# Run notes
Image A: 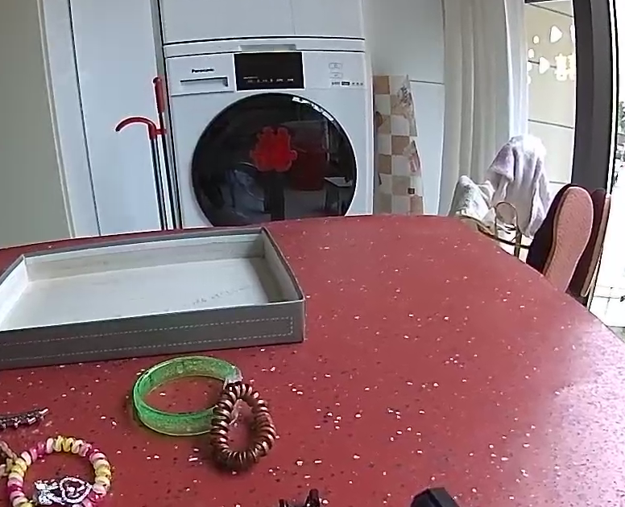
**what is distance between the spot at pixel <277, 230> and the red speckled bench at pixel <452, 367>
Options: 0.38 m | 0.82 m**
0.38 m

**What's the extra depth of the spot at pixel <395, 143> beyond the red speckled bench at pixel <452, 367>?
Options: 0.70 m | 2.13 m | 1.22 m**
1.22 m

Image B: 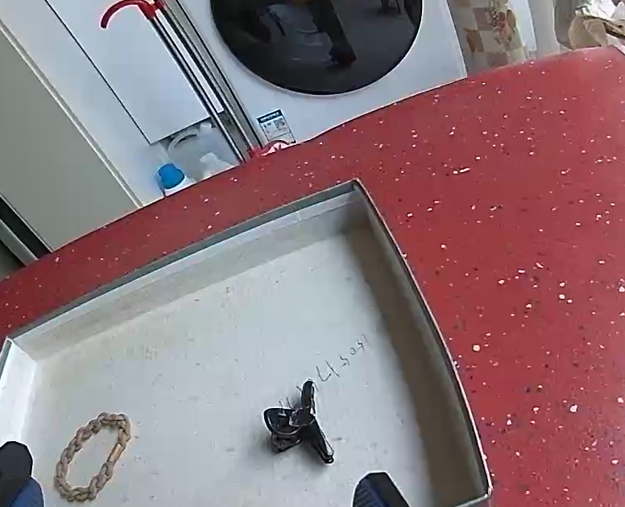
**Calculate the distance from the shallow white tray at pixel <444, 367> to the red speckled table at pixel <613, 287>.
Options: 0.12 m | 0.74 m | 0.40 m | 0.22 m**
0.12 m

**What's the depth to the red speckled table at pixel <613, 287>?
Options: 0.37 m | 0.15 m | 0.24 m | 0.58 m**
0.24 m

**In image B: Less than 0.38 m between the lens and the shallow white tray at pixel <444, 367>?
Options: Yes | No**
Yes

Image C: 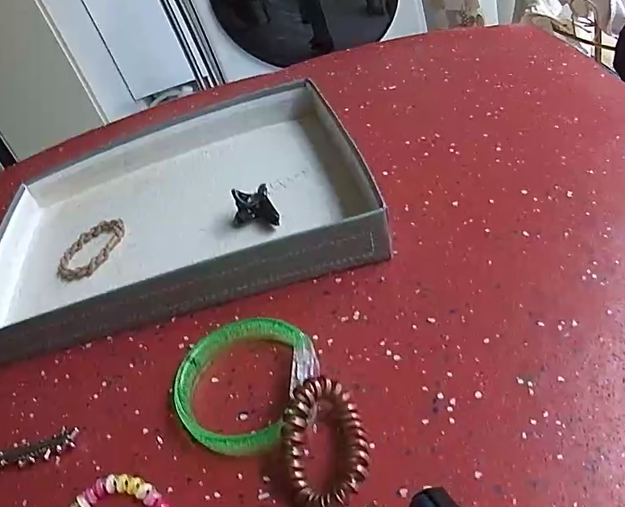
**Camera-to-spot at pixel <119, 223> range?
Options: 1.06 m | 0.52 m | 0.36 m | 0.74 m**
0.36 m

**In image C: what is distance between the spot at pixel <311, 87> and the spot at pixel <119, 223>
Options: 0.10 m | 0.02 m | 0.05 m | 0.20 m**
0.20 m

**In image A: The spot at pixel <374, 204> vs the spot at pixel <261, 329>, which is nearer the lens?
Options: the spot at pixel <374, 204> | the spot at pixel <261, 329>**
the spot at pixel <261, 329>

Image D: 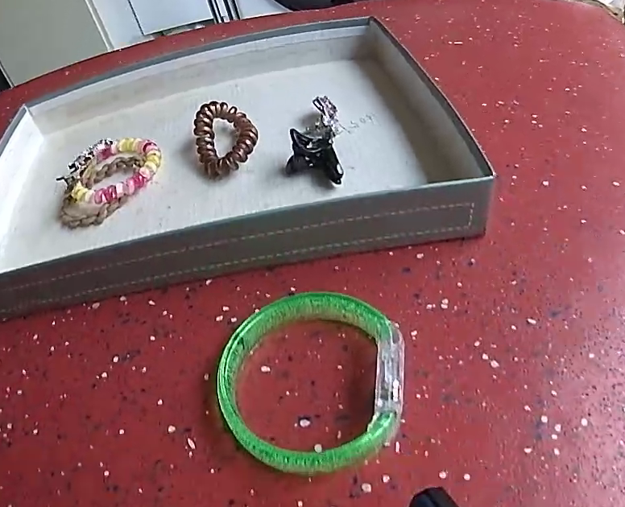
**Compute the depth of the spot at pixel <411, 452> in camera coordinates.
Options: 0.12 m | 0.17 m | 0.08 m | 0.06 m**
0.17 m

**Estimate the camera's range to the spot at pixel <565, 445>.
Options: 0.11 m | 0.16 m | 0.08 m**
0.16 m

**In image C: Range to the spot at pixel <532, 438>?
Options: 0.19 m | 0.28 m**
0.19 m

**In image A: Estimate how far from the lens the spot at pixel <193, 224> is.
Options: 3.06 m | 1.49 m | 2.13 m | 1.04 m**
1.49 m

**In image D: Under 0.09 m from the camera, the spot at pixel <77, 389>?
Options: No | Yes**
No

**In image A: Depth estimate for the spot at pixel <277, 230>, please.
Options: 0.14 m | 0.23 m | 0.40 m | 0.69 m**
0.69 m

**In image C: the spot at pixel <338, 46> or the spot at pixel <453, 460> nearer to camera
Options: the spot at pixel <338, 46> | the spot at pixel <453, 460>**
the spot at pixel <453, 460>

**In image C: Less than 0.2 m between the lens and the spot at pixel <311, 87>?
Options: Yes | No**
No

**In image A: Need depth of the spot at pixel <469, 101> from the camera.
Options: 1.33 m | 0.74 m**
1.33 m

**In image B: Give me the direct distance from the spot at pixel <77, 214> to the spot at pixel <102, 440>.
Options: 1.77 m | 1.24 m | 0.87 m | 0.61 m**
0.87 m

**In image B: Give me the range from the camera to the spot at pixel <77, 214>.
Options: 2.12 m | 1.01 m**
1.01 m

